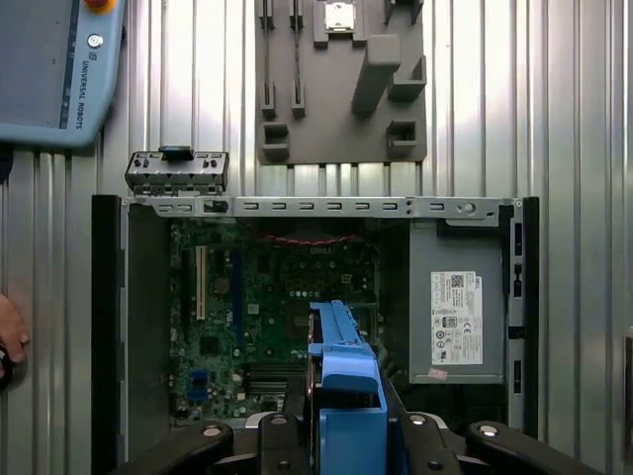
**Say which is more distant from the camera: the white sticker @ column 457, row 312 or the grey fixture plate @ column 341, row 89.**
The grey fixture plate.

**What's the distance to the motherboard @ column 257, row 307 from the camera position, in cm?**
46.5 cm.

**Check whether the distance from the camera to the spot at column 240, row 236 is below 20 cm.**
Nope.

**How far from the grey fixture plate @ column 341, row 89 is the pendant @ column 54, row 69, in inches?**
13.4 in.

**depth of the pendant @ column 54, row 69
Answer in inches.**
17.9 in.

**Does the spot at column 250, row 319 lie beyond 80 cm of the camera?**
Nope.

